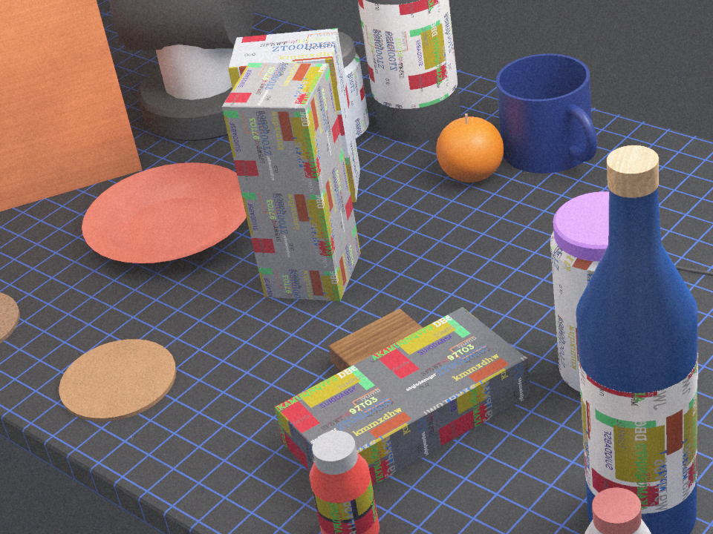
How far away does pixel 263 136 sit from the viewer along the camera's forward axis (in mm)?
1174

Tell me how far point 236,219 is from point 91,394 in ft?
0.799

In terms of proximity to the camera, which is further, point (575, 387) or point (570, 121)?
point (570, 121)

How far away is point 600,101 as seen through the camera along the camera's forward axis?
9.932ft

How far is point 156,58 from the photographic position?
167.9 centimetres

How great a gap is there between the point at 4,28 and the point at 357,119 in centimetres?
35.6

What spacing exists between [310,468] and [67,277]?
376mm

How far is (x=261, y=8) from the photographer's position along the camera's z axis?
359.2 centimetres

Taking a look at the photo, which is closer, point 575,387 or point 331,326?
point 575,387

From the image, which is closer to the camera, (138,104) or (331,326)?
(331,326)

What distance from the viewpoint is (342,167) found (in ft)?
4.100

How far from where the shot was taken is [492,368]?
3.631 feet

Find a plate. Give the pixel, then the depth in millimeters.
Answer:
(165, 213), 1408 millimeters

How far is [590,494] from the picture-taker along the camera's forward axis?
0.999 metres

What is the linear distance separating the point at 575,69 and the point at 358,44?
332 mm

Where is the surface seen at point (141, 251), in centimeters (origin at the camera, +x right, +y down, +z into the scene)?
(-20.3, -1.4, 136.1)

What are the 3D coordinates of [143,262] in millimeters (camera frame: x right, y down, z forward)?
(-194, -4, 1316)

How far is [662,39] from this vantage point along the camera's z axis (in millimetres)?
3197
